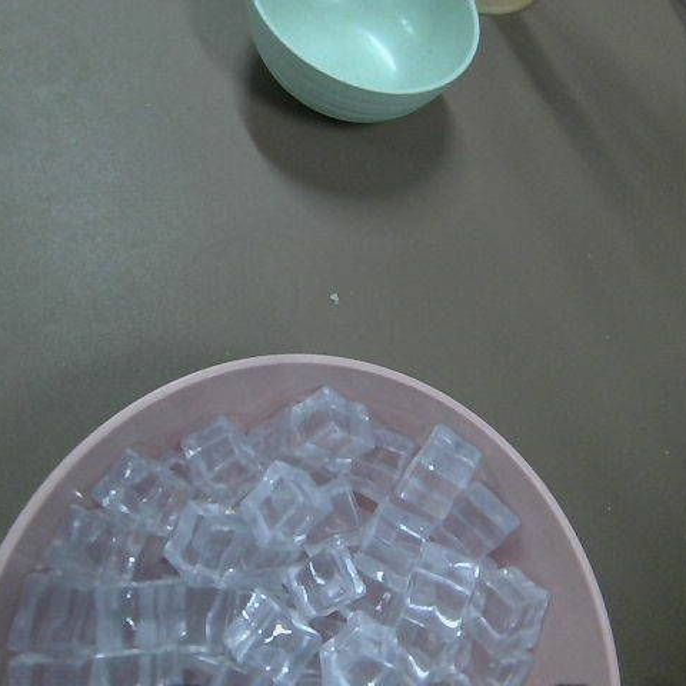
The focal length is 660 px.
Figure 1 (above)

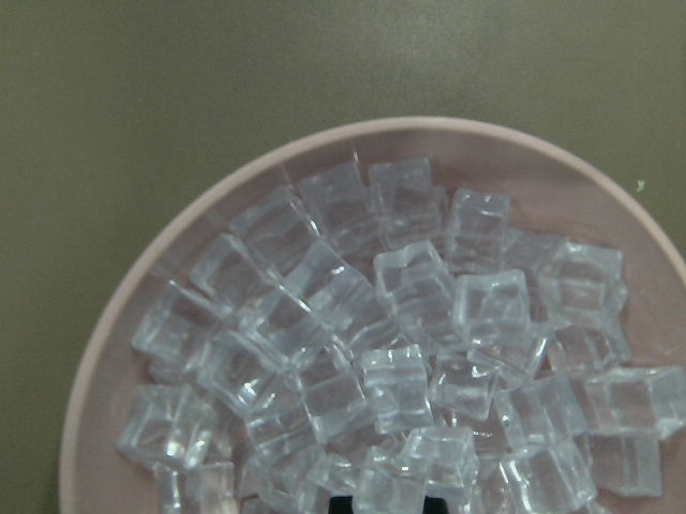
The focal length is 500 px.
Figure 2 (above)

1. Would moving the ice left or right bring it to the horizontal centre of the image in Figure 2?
left
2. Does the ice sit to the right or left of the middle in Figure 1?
left
